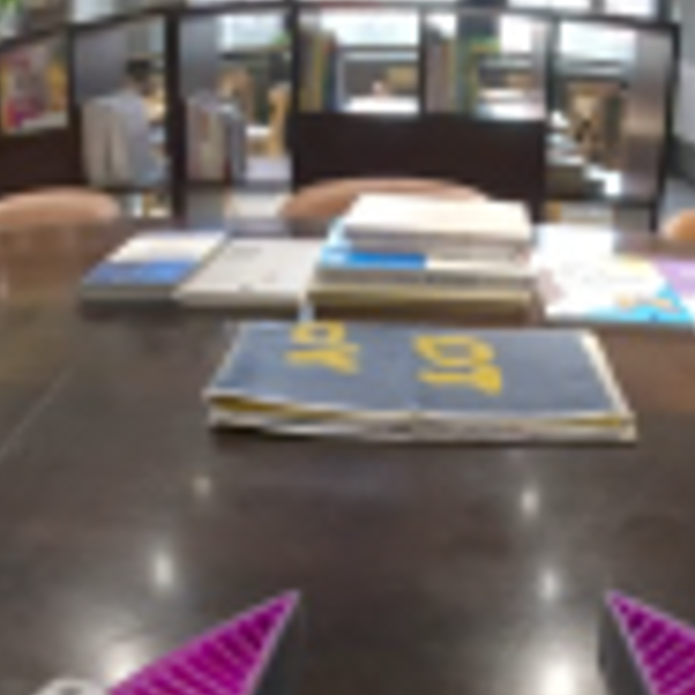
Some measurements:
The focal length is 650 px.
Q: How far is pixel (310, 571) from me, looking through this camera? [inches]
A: 15.7 inches.
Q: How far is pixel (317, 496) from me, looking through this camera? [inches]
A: 18.3 inches.
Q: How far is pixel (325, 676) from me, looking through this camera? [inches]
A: 12.8 inches.
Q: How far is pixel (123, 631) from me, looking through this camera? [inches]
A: 13.8 inches.
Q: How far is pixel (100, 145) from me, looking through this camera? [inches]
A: 79.4 inches.
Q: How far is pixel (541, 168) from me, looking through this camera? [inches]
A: 69.1 inches.
